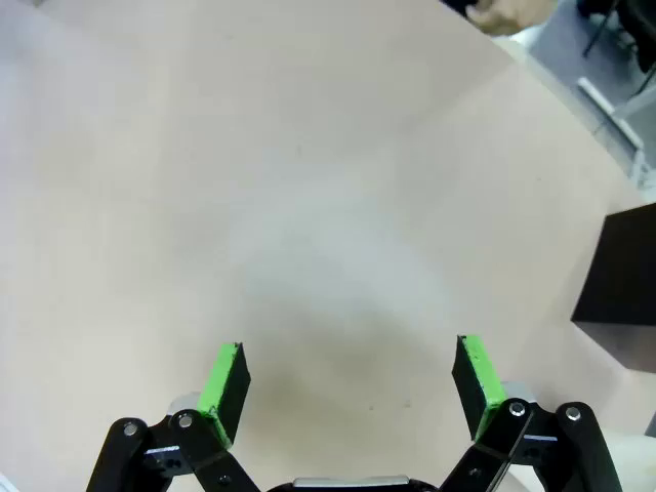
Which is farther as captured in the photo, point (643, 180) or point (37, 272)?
point (643, 180)

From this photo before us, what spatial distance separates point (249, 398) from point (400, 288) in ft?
0.423

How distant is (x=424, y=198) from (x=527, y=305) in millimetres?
120

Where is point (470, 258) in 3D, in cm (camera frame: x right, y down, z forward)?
(10.6, 0.3, 26.4)

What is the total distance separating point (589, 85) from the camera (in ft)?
4.056

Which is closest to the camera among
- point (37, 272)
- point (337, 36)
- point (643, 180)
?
point (37, 272)

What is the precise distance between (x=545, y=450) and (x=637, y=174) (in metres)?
1.765

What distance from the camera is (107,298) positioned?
23.3 cm

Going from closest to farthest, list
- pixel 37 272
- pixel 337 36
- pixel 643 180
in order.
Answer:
pixel 37 272, pixel 337 36, pixel 643 180

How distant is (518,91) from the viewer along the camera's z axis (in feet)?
0.931

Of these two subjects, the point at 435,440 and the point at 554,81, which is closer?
the point at 435,440

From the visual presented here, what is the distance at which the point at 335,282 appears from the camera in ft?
0.825

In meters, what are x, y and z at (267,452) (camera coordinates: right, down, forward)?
(-0.043, 0.140, 0.236)

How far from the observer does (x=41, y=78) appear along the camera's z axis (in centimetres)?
23.8

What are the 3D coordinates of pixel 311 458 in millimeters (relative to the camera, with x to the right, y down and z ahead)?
(-12, 146, 239)

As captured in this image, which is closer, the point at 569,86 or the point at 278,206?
the point at 278,206

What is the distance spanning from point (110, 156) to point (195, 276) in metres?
0.115

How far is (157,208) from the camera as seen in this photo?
0.795ft

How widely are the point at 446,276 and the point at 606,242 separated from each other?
0.164m

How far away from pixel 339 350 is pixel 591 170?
11.22 inches

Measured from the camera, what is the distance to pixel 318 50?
266mm

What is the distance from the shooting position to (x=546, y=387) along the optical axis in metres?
0.263

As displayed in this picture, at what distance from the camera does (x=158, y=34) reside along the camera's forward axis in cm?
25.3
